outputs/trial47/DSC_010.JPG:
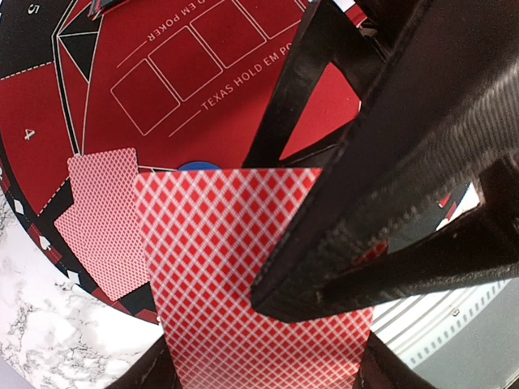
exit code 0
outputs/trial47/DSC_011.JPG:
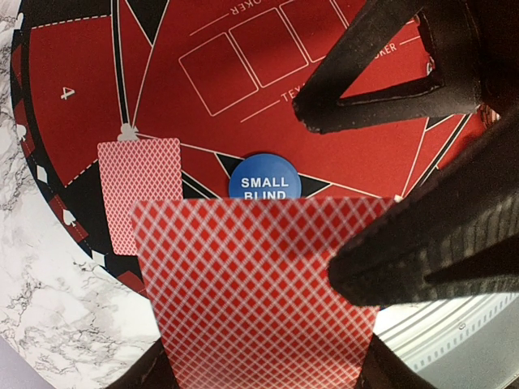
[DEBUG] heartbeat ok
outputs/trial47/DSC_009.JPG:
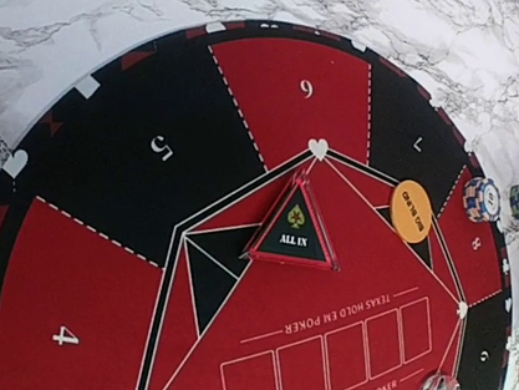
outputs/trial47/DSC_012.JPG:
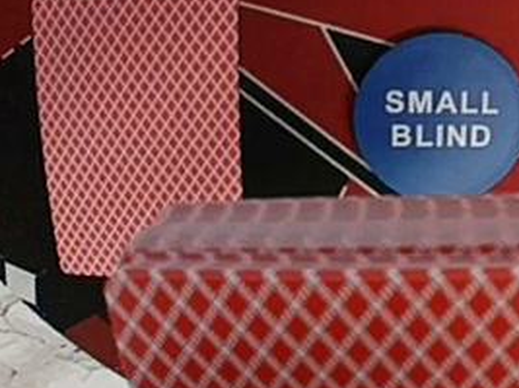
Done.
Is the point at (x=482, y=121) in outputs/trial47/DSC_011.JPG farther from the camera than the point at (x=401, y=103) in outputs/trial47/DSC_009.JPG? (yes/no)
no
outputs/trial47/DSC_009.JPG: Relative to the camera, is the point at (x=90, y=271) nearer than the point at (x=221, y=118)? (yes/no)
yes
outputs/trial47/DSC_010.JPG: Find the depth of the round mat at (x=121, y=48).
0.161m
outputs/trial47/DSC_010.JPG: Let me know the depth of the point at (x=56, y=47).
0.153m
